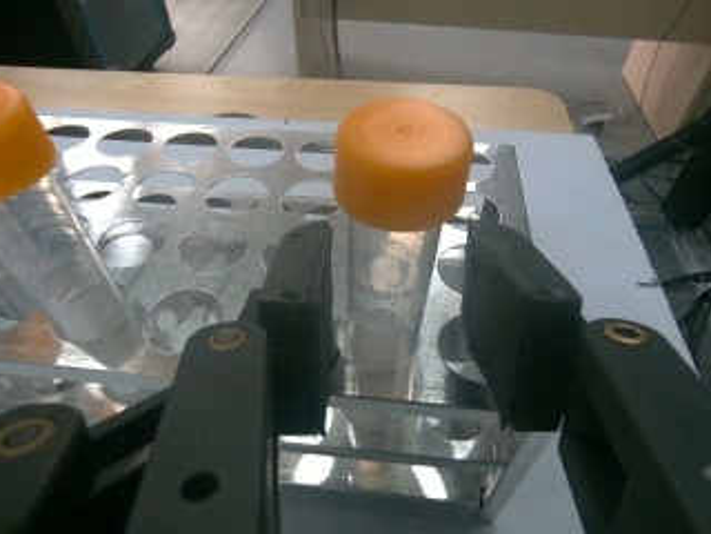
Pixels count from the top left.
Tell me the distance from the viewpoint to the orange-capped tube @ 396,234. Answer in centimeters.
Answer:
around 7.4 cm
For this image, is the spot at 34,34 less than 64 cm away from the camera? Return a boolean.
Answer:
false
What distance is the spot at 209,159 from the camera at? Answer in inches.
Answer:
around 6.3 in
